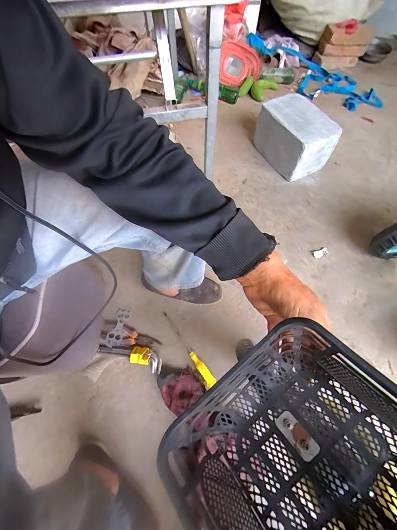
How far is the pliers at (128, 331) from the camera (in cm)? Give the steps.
Opposite edges: (104, 323), (162, 344)
Real size across the view ~ 18.9 cm
Size in pixels = sqrt((162 - 104)**2 + (344 - 323)**2) = 62 px
Focal length ~ 230 px
Depth = focal length * real size / size in pixels = 230 * 18.9 / 62 = 70.1 cm
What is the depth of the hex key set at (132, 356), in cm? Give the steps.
Opposite edges: (100, 345), (161, 368)
Real size across the view ~ 19.2 cm
Size in pixels = sqrt((161 - 100)**2 + (368 - 345)**2) = 65 px
Depth = focal length * real size / size in pixels = 230 * 19.2 / 65 = 67.9 cm
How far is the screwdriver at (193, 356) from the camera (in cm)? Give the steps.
Opposite edges: (165, 312), (208, 389)
Real size across the view ~ 26.2 cm
Size in pixels = sqrt((208 - 165)**2 + (389 - 312)**2) = 88 px
Depth = focal length * real size / size in pixels = 230 * 26.2 / 88 = 68.5 cm
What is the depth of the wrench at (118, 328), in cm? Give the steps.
Opposite edges: (127, 309), (110, 347)
Real size across the view ~ 12.8 cm
Size in pixels = sqrt((127 - 110)**2 + (347 - 309)**2) = 42 px
Depth = focal length * real size / size in pixels = 230 * 12.8 / 42 = 70.1 cm
